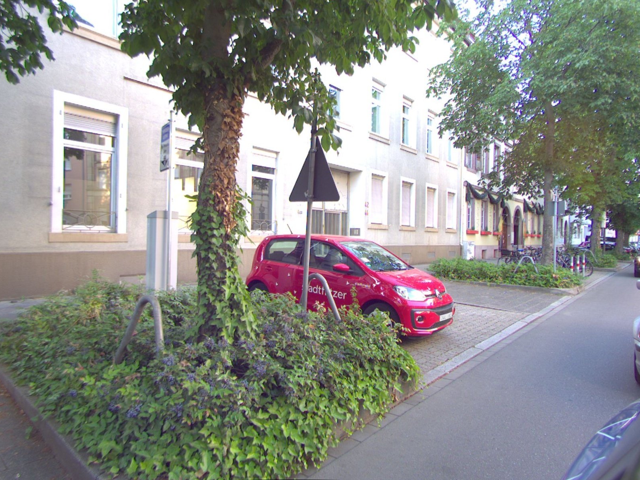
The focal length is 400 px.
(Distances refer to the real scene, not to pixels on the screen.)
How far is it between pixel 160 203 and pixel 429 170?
24495 mm

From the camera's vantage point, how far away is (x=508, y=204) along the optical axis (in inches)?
1186

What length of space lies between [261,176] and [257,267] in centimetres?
504

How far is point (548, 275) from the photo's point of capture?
11892 millimetres

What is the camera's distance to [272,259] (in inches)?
273

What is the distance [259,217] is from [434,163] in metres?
10.3

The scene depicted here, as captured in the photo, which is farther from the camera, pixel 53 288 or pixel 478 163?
pixel 478 163

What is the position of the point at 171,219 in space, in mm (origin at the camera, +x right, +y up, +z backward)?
(-13233, 1715, -34375)

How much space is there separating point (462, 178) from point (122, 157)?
19108 millimetres

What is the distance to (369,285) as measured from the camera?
5.72 meters

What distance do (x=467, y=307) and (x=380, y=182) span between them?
866cm

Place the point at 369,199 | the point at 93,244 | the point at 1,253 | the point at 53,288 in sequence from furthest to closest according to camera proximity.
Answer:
1. the point at 369,199
2. the point at 93,244
3. the point at 53,288
4. the point at 1,253

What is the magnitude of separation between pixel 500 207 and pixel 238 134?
93.6ft

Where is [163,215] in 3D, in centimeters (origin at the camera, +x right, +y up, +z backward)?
(-1388, 206, -3421)

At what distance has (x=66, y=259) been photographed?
24.2ft

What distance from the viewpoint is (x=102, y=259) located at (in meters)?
7.90

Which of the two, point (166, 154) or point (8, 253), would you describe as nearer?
point (8, 253)

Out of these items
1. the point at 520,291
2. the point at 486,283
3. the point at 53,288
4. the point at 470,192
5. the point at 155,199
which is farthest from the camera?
the point at 155,199

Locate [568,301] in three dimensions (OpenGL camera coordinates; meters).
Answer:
(6.05, -1.44, -10.21)

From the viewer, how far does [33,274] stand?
694 cm

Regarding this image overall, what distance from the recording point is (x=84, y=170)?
16.6 metres

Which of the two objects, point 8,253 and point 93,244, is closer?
point 8,253

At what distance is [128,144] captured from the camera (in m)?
8.32
